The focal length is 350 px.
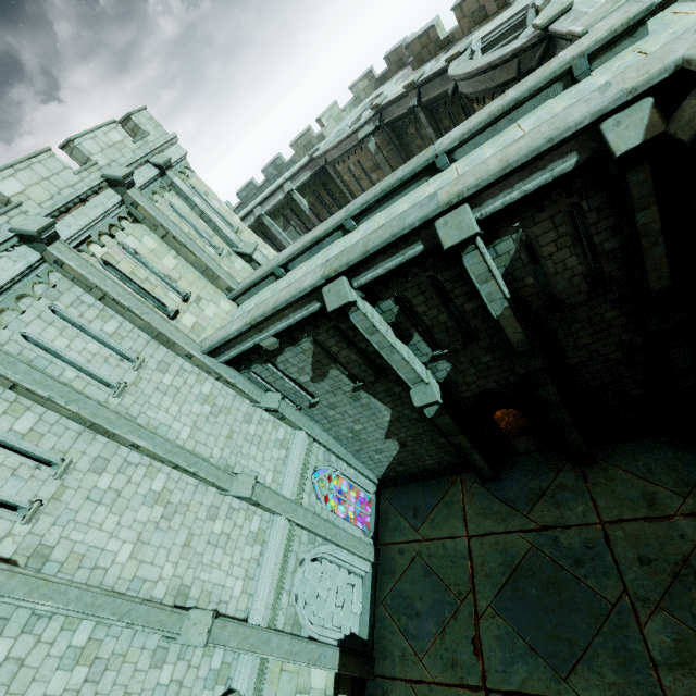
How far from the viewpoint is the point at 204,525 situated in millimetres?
9711

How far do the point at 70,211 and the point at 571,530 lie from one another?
17876 mm

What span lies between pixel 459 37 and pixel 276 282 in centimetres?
1774

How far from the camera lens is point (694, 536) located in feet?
30.5

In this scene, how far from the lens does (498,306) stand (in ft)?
28.3

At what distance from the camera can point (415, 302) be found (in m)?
9.41

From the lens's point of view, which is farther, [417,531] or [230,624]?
[417,531]

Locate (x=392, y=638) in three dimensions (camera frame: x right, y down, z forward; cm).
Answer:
(154, 1019, 1219)

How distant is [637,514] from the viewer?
10.3 meters

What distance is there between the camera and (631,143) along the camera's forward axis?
5691mm

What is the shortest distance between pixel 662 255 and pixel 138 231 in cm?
1457

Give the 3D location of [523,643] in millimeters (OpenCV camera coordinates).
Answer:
(5071, 8524, 10047)

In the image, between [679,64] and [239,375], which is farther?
[239,375]

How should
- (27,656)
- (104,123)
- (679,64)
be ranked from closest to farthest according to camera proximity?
(679,64)
(27,656)
(104,123)

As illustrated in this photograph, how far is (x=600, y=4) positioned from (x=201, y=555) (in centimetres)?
1718

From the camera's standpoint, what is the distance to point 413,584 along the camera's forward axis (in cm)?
1286

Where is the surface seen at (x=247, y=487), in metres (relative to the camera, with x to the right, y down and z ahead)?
(-3.03, 4.21, 10.49)

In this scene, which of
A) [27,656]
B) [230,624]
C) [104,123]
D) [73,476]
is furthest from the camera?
[104,123]

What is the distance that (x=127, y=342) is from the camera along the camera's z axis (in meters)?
10.1

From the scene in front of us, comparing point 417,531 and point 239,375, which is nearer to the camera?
point 239,375

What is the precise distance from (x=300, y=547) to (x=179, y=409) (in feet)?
20.1

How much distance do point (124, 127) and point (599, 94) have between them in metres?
15.5

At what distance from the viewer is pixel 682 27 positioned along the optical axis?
676 cm
